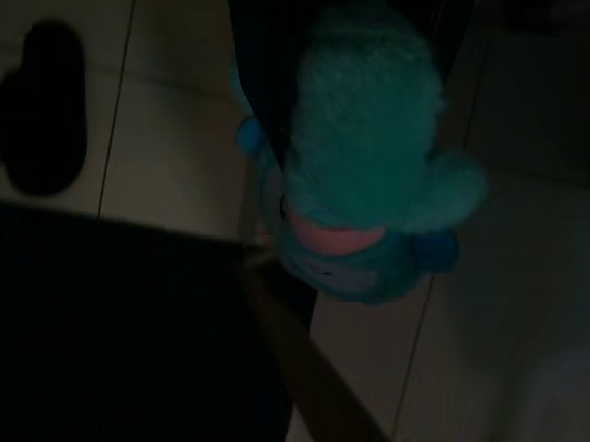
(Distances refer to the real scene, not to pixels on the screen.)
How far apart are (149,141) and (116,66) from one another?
105 mm

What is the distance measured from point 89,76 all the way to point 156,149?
4.91 inches

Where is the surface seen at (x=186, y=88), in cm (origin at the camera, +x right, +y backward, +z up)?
(-14.8, -56.7, 18.1)

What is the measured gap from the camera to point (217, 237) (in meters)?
0.589

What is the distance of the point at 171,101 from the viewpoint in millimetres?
572

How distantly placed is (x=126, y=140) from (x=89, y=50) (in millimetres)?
124

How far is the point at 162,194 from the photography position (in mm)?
584

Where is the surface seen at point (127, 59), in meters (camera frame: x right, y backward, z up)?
(-0.227, -0.564, 0.220)

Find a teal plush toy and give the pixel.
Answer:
(364,179)

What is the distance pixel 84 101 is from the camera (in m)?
0.550

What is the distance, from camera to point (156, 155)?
0.579 metres

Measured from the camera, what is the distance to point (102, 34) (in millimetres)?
545

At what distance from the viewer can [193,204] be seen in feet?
1.924

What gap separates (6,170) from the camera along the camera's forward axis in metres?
0.574

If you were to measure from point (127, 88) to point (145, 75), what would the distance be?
0.102 ft
